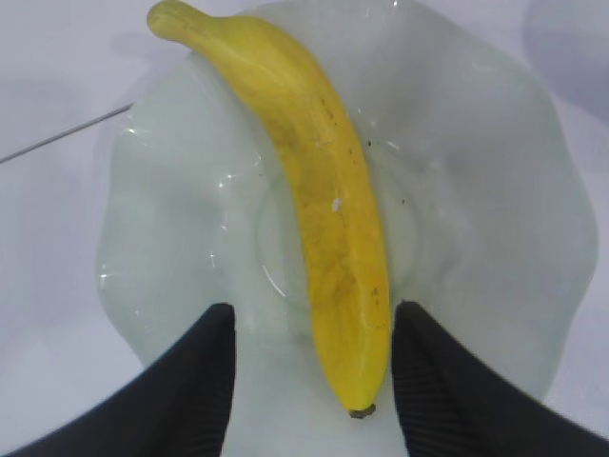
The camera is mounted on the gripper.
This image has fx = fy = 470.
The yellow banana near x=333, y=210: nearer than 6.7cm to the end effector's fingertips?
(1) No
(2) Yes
(1)
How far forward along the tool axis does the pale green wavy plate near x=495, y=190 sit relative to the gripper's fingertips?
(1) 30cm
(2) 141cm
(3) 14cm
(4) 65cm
(3)
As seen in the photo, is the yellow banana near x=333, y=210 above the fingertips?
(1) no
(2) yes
(2)
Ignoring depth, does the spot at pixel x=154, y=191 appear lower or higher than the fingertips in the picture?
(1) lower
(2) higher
(2)
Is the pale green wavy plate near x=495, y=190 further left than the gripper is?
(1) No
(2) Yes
(1)
